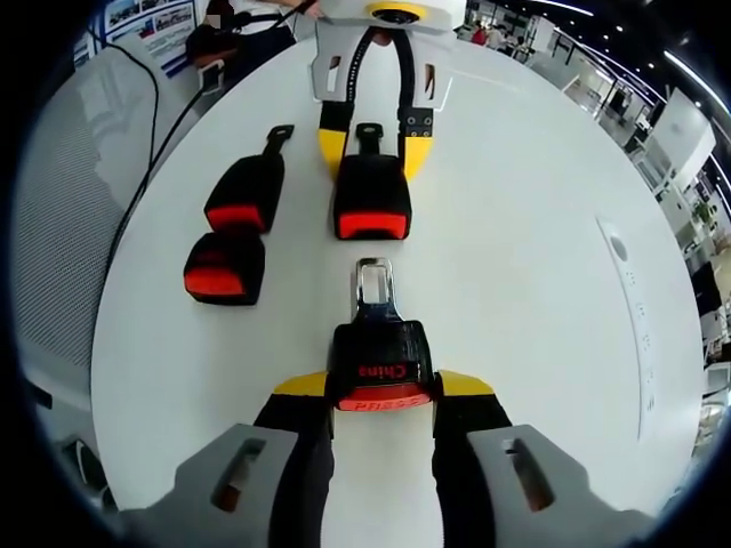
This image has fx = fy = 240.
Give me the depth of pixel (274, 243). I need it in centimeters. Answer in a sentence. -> Pixel (274, 243) is at a depth of 16.5 centimeters.
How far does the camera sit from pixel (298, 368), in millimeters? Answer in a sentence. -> The z-distance from the camera to pixel (298, 368) is 128 millimeters.
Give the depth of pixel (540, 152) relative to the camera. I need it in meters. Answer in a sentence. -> Pixel (540, 152) lies at roughly 0.259 meters from the camera.
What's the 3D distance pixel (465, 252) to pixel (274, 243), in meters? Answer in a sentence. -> Measured in 3D, the distance from pixel (465, 252) to pixel (274, 243) is 0.141 meters.
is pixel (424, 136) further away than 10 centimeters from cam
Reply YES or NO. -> YES
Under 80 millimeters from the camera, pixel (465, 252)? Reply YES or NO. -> NO
